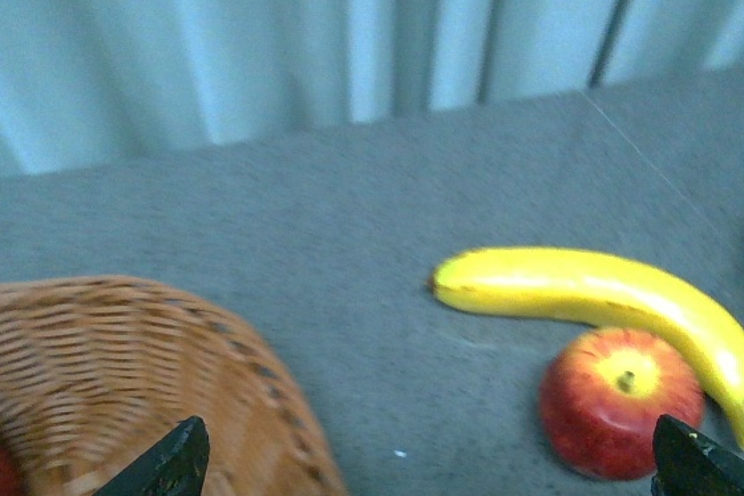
If this picture were projected onto a screen, which side would the apple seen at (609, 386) be on for the audience in front: right or left?
right

After a quarter turn to the right, which edge would the apple be closer to, the top or bottom?
bottom

If the items were listed from top to bottom as they appear in the image, would the long yellow banana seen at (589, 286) come after the apple?
no

If your eyes travel up the frame, which of the long yellow banana or the apple is the final one they meet?
the long yellow banana

